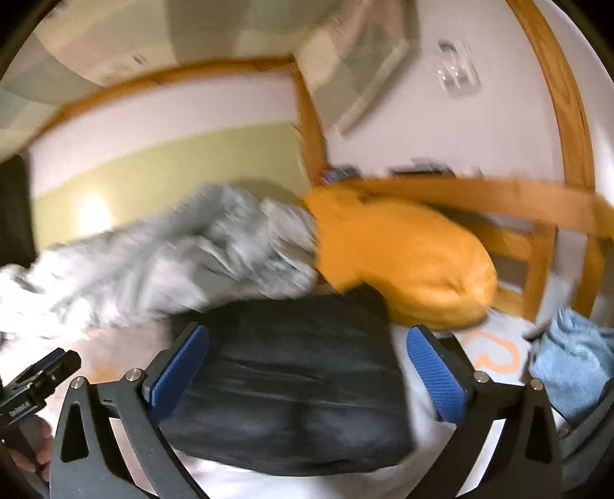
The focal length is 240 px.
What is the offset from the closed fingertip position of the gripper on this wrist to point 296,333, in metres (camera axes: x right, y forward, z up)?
(-0.011, 0.121, -0.048)

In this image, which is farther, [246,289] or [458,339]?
[246,289]

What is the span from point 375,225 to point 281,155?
765 mm

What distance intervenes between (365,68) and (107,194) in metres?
1.086

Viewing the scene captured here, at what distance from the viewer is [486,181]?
36.1 centimetres

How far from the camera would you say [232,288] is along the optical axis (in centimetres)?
66.0

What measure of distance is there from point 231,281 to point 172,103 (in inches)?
32.47

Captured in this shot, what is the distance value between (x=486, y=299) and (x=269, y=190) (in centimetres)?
94.6

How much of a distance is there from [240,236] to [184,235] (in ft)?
0.605

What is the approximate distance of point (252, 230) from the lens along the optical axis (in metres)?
0.733

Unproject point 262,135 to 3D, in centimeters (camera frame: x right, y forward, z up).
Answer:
(-19.6, 95.4, 54.5)

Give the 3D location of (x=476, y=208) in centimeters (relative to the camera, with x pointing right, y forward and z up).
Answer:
(36.5, 40.2, 10.3)

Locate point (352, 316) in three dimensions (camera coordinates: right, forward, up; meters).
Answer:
(0.056, 0.275, -0.071)

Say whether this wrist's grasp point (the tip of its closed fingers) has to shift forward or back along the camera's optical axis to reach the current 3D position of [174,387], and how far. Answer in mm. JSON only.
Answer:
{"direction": "back", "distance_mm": 58}

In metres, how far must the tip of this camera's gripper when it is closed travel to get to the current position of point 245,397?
0.126

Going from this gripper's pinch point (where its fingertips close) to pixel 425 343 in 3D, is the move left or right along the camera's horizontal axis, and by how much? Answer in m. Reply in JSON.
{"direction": "right", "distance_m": 0.052}

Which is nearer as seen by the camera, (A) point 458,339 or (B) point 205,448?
(B) point 205,448

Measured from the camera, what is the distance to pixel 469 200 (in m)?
0.411

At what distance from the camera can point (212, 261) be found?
63.6 cm

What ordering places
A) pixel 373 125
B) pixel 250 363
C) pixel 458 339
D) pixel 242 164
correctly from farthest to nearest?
pixel 242 164 → pixel 373 125 → pixel 458 339 → pixel 250 363

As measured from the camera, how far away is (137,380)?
2.38 inches

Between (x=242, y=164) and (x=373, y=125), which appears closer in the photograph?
(x=373, y=125)

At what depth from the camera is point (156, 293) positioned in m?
0.544

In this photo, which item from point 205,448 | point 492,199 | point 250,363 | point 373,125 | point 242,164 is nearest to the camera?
point 205,448

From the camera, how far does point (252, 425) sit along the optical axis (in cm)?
16.5

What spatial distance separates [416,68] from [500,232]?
0.478 m

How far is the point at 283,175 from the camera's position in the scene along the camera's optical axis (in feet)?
3.420
